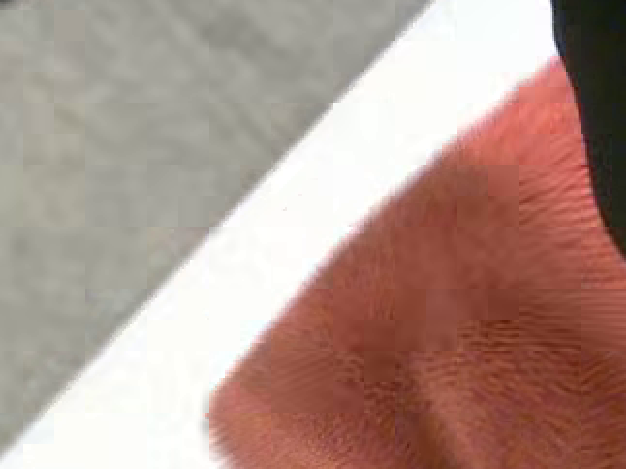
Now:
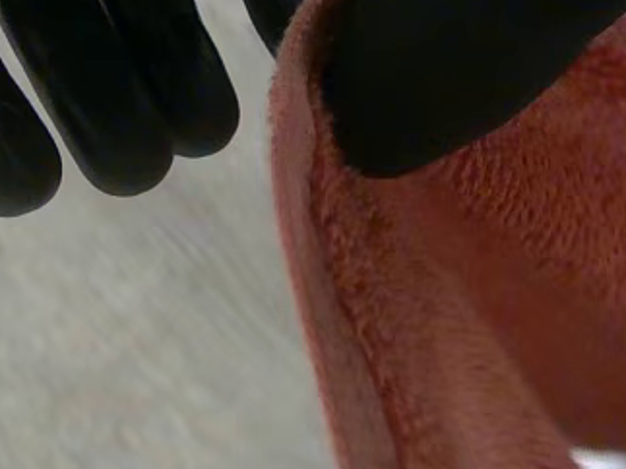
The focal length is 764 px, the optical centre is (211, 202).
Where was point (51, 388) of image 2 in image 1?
out of view
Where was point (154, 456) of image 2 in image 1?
[6, 137]
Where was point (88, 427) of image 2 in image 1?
out of view
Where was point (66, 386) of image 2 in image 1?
out of view
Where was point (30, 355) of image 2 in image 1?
out of view
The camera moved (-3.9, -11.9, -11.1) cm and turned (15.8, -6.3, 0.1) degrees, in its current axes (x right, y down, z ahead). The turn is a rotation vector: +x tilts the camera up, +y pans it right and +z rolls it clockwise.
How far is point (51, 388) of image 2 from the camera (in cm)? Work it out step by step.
In image 1: out of view, so can't triangulate
Depth by eye ~ 67.6 cm
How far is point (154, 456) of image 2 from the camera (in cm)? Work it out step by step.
In image 1: (6, 137)
Lens distortion: small
With the camera's turn undone = (6, 137) rotated by (-15.8, 6.3, -0.1) degrees = (92, 349)
Shift in y = 349 - 456 = -107 px
Pixels from centre = 349 - 202 = 147 px
Depth = (focal length * move down - pixels from centre * move ahead) / shift = (764 * (-11.9) - 147 * (-11.1)) / (-107) = (-9091.6 - (-1631.7)) / (-107) = -7459.9 / (-107) = 69.7 cm
